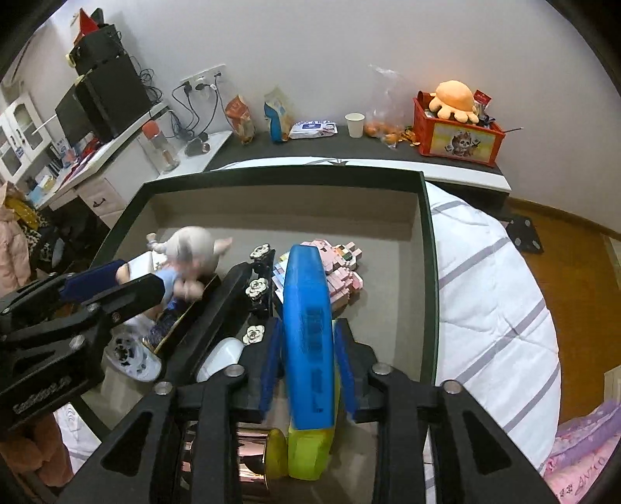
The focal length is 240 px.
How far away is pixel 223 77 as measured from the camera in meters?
0.749

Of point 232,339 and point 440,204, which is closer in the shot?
point 232,339

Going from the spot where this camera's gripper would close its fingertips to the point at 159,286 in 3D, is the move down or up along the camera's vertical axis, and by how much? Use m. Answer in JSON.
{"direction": "up", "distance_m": 0.025}

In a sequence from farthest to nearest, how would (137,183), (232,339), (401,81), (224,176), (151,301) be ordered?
(137,183) → (401,81) → (224,176) → (232,339) → (151,301)

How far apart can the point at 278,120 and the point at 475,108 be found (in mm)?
764

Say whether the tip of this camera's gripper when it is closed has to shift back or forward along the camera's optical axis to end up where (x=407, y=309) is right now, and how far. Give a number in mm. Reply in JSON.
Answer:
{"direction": "forward", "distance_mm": 21}

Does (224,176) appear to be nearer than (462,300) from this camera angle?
No

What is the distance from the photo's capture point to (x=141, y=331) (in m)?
0.130

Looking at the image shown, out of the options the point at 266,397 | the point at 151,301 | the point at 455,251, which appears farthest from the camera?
the point at 455,251

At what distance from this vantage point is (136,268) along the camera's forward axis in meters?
0.189

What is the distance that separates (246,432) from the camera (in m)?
0.098

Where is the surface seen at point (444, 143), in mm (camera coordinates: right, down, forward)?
(483, -428, 657)

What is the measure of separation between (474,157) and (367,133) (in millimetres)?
429

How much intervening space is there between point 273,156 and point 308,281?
2.736ft

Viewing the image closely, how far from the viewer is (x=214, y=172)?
18.9 centimetres

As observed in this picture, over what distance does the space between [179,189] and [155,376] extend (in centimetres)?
17.6

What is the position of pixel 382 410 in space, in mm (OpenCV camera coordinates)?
(25, 47, 65)

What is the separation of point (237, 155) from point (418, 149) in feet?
2.379

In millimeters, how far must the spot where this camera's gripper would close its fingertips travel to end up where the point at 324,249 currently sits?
59

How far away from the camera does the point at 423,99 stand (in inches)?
25.28

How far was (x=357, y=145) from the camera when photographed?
79.6 cm

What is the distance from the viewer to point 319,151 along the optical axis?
80.9 cm

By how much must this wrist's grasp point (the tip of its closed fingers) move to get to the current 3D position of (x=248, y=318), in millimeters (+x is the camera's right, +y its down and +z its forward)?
(-40, -2, 25)

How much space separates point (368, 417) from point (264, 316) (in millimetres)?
93

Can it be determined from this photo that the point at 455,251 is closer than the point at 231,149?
Yes

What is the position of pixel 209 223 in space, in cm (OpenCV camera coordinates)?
(-10.0, -4.3, 23.0)

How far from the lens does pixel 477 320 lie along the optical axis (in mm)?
137
